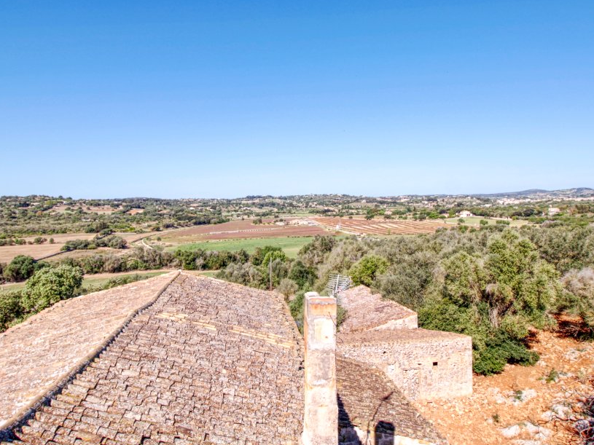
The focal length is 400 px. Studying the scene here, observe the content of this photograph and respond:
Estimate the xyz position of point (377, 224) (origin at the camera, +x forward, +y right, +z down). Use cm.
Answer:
(7461, 1518, 49)

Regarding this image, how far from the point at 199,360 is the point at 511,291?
15668 mm

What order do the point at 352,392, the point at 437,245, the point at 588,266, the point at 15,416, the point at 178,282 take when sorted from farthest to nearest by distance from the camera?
the point at 437,245 > the point at 588,266 > the point at 178,282 > the point at 352,392 > the point at 15,416

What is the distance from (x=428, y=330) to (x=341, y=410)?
8.73 meters

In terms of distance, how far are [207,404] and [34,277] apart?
59.6 ft

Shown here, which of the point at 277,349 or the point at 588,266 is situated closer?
the point at 277,349

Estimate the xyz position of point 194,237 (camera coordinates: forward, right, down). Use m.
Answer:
(71.79, -18.70, 2.86)

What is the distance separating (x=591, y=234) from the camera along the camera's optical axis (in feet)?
96.7

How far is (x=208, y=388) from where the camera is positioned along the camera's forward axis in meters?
7.16

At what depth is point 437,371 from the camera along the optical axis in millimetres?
14370

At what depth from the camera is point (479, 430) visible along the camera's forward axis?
41.1 ft

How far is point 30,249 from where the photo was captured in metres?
60.4

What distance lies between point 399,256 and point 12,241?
6813 centimetres

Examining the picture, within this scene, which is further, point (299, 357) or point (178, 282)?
point (178, 282)

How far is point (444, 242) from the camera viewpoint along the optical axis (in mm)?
36222

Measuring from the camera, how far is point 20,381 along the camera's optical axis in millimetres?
7060

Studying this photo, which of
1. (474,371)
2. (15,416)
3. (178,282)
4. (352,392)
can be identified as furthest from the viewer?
(474,371)

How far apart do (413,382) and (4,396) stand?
12.2 metres

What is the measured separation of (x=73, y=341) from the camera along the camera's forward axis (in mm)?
8643

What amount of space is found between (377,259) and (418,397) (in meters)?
17.5

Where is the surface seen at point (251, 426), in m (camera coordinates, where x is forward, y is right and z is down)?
(6.45, -0.75, 3.31)

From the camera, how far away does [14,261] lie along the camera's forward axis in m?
48.1

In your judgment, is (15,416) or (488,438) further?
(488,438)
